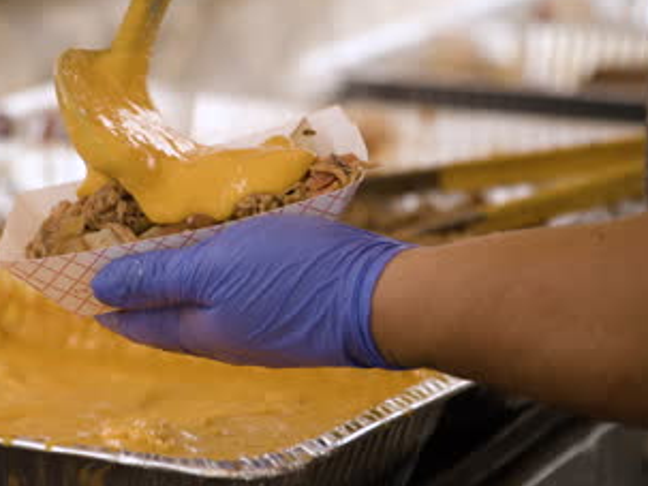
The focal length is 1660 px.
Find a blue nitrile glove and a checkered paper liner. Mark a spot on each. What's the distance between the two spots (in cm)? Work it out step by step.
Blue nitrile glove: pixel (255, 294), depth ≈ 83.2 cm
Checkered paper liner: pixel (90, 262), depth ≈ 87.5 cm
Difference across the image ≈ 8.7 cm
Depth difference = 87.5 - 83.2 = 4.3 cm
Total distance = √(difference across the image² + depth difference²) = √(8.7² + 4.3²) = 9.7 cm
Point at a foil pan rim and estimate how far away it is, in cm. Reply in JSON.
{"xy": [172, 463], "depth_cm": 81.0}
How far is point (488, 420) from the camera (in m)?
1.004
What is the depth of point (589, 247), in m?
0.752
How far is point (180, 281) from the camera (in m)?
0.849
